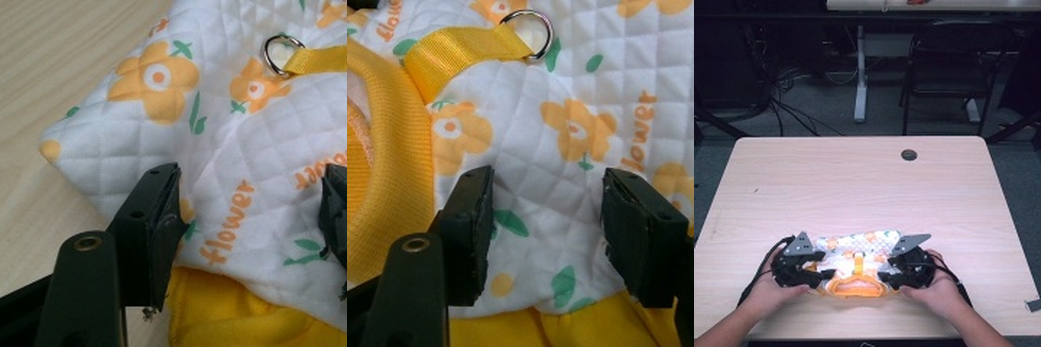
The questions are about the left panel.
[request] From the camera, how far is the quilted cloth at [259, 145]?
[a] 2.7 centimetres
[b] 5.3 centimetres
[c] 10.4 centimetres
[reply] c
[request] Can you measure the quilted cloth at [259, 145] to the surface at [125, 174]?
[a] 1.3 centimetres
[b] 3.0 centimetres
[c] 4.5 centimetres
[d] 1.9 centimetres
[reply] c
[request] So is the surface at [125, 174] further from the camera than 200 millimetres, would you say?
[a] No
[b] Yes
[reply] a
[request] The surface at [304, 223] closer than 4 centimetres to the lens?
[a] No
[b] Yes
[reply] a
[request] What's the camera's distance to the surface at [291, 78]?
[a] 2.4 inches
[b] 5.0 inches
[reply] b
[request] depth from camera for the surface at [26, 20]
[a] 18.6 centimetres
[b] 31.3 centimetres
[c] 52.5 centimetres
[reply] a
